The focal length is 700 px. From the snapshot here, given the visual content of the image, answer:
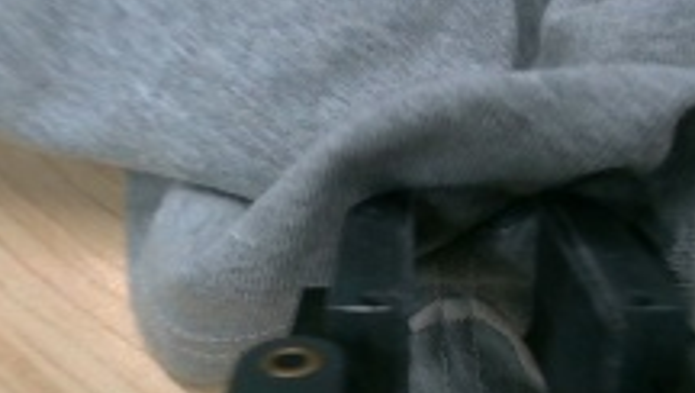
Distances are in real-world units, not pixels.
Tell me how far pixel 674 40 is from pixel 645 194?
20 millimetres

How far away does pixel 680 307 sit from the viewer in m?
0.068

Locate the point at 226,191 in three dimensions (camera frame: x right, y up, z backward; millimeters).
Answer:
(-18, 1, -107)

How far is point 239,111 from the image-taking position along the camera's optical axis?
102 millimetres

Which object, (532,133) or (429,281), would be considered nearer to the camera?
(532,133)

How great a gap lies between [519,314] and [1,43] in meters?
0.091

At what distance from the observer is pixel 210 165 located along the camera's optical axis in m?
0.103

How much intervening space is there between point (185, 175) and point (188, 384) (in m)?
0.047

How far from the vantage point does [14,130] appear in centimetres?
11.8

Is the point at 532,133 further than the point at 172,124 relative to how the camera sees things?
No

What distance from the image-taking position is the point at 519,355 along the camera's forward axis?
0.098m

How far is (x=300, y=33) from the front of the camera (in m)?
0.100

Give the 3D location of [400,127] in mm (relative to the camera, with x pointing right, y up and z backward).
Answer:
(7, 8, -86)

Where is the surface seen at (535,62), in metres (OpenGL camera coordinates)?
(0.026, 0.019, -0.096)

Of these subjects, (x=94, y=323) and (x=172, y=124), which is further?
(x=94, y=323)

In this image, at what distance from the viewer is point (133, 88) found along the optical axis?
0.109 metres

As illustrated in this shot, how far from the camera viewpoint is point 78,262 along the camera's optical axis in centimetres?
14.7

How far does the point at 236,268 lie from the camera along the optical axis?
0.095 metres

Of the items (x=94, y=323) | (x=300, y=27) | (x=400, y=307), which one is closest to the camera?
(x=400, y=307)

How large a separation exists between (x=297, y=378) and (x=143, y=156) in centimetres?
5.3

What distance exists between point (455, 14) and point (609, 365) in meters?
0.052

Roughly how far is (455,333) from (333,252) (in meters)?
0.023

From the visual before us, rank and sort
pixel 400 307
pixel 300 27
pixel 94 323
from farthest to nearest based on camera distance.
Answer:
1. pixel 94 323
2. pixel 300 27
3. pixel 400 307
